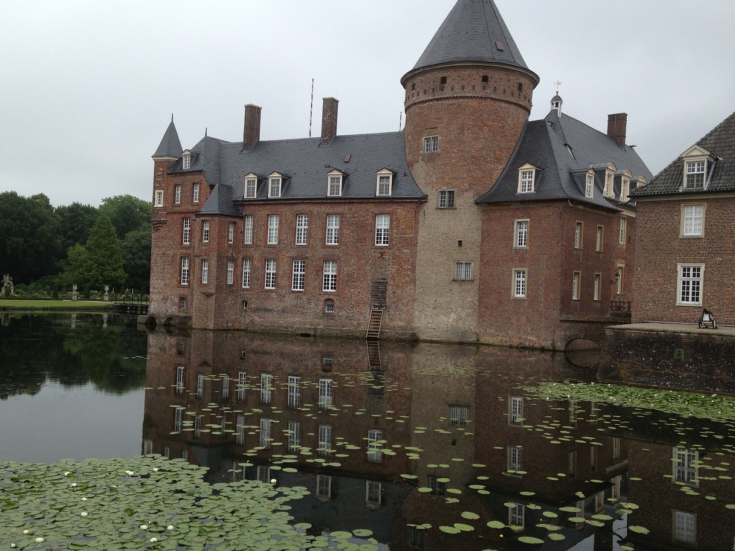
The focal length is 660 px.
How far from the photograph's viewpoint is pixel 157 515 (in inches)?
262

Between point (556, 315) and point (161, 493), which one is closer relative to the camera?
point (161, 493)

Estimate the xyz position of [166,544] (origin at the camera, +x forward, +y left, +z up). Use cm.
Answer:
(594, 182, -244)

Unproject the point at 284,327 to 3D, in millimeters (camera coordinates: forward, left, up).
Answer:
(33883, 4256, -2698)

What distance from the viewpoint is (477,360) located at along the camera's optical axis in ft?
73.7

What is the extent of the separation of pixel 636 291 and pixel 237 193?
22.2m

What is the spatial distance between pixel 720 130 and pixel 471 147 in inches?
416

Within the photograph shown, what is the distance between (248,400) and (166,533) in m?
7.11

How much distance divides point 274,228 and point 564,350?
53.5 ft

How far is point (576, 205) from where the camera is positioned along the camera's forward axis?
1109 inches

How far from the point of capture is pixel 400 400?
1386cm

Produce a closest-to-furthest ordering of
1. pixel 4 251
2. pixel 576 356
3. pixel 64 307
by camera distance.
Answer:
pixel 576 356 < pixel 64 307 < pixel 4 251

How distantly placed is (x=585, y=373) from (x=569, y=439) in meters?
10.0

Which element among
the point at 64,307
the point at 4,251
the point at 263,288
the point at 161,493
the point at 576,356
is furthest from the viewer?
the point at 4,251

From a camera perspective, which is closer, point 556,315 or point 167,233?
point 556,315

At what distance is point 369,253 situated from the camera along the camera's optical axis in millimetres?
32290

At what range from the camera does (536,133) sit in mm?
30807

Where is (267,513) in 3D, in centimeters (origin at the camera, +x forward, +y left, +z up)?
(685, 105, -249)

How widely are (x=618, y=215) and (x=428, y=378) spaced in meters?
19.7

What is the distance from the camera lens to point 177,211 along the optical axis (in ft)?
124

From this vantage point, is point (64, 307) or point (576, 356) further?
point (64, 307)

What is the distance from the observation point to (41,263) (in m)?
71.5

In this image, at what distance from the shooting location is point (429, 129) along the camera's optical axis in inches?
1217
